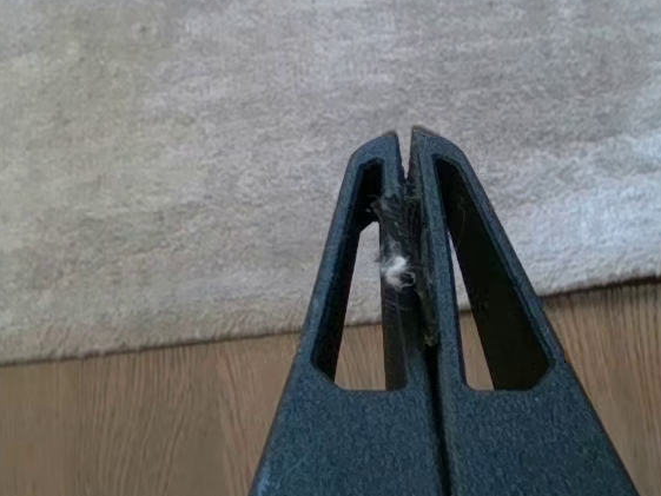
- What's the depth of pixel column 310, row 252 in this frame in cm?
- From the lens, pixel column 310, row 252 is about 65.4 cm away.
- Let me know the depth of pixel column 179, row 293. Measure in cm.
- Along the camera's viewing axis, pixel column 179, row 293 is 65.8 cm out.
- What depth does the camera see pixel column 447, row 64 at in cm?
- The camera is separated from pixel column 447, row 64 by 67.8 cm.
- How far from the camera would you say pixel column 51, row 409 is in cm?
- Seen from the camera, pixel column 51, row 409 lies at a depth of 65.8 cm.
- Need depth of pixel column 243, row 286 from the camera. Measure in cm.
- From the viewpoint of this photo, pixel column 243, row 286 is 65.5 cm away.
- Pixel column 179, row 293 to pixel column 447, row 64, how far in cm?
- In the real scene, pixel column 179, row 293 and pixel column 447, row 64 are separated by 31.3 cm, point to point.
